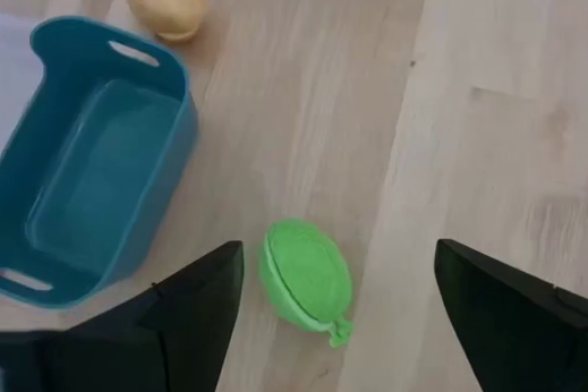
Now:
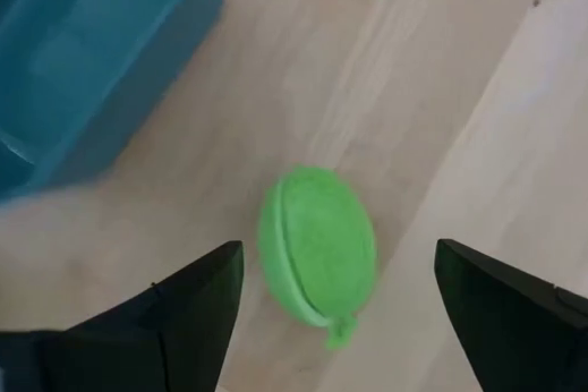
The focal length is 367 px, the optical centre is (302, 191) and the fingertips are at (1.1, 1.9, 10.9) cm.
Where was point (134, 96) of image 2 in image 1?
[155, 203]
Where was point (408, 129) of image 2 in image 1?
[349, 175]
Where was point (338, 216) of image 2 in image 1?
[311, 248]
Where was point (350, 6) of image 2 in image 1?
[286, 100]
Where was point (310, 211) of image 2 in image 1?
[290, 248]
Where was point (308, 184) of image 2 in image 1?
[286, 230]
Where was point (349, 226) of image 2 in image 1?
[320, 252]
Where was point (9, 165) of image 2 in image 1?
[78, 275]
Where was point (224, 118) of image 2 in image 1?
[218, 201]
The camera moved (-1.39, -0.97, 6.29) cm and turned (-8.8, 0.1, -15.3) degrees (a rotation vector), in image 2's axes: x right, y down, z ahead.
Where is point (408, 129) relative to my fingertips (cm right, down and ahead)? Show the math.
Match in image 1: (349, 175)
Lens distortion: small
With the camera's turn undone = (349, 175) rotated by (8.8, -0.1, 15.3) degrees = (359, 132)
Parallax in x = 359 - 408 = -49 px
Pixels from centre = 359 - 302 = 57 px
Depth = (focal length * move right - pixels from centre * move ahead) / parallax = (367 * (-1.39) - 57 * 6.29) / (-49) = (-510.13 - 358.53) / (-49) = -868.66 / (-49) = 17.7 cm
Right of the camera = (x - centre x) * depth / focal length = (408 - 302) * 17.7 / 367 = 5.1 cm
Down from the camera = (y - centre y) * depth / focal length = (129 - 191) * 17.7 / 367 = -3.0 cm
From the fingertips = (right, down, depth) - fingertips = (5.1, -3.0, 17.7) - (1.1, 1.9, 10.9) = (4.0, -4.9, 6.8) cm
If I closed now, would that point be between the fingertips? no
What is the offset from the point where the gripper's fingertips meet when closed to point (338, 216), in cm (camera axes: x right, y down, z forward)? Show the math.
Match in image 1: (311, 248)
Lens distortion: small
With the camera's turn undone = (311, 248) rotated by (8.8, -0.1, 15.3) degrees = (303, 192)
Parallax in x = 303 - 338 = -35 px
Pixels from centre = 303 - 302 = 1 px
Depth = (focal length * move right - pixels from centre * move ahead) / parallax = (367 * (-1.39) - 1 * 6.29) / (-35) = (-510.13 - 6.29) / (-35) = -516.42 / (-35) = 14.8 cm
Right of the camera = (x - centre x) * depth / focal length = (338 - 302) * 14.8 / 367 = 1.5 cm
Down from the camera = (y - centre y) * depth / focal length = (216 - 191) * 14.8 / 367 = 1.0 cm
From the fingertips = (right, down, depth) - fingertips = (1.5, 1.0, 14.8) - (1.1, 1.9, 10.9) = (0.4, -0.9, 3.9) cm
If I closed now, would that point be between the fingertips? no
